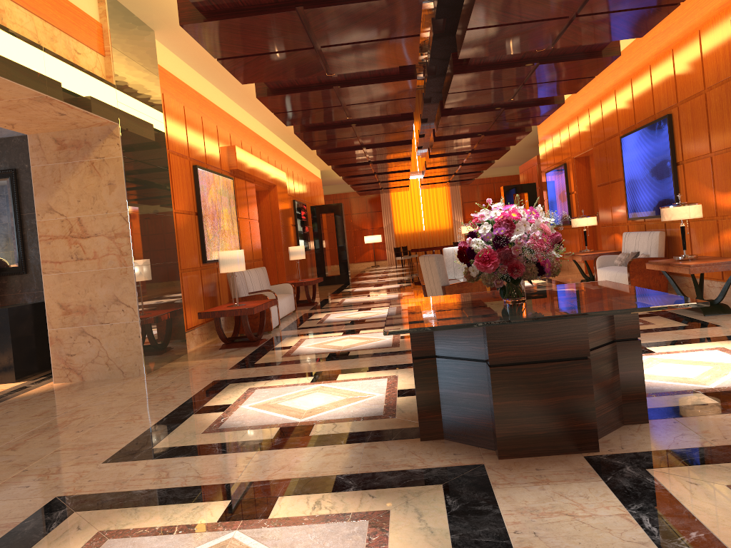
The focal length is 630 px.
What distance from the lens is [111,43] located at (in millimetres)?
6831

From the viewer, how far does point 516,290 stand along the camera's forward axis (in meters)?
3.88

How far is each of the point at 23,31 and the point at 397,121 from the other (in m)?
6.85

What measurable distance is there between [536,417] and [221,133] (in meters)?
8.91

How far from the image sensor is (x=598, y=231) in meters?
14.1

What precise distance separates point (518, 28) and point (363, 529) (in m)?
5.57

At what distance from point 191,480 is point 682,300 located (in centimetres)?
276

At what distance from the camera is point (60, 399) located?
6037 mm

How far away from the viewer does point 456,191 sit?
3059 cm

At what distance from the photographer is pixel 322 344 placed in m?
7.83

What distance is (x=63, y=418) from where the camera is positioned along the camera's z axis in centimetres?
523

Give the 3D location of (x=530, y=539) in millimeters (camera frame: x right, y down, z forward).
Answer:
(635, 1116, 2430)

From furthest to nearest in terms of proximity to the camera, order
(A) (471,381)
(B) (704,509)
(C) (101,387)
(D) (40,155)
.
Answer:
(D) (40,155) > (C) (101,387) > (A) (471,381) > (B) (704,509)

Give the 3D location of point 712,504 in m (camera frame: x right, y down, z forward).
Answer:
(1.41, 1.04, 2.57)

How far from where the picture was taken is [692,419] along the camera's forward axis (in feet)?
11.9

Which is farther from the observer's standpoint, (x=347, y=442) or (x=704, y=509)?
(x=347, y=442)

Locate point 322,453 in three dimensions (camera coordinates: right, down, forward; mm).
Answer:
(-252, 1193, 3684)

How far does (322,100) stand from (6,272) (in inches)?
186

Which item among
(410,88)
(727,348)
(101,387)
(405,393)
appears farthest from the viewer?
(410,88)

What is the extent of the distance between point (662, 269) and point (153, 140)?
20.9 feet

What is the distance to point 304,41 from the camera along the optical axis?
6.37 meters

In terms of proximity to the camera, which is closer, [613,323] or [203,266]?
[613,323]

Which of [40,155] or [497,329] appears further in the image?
[40,155]
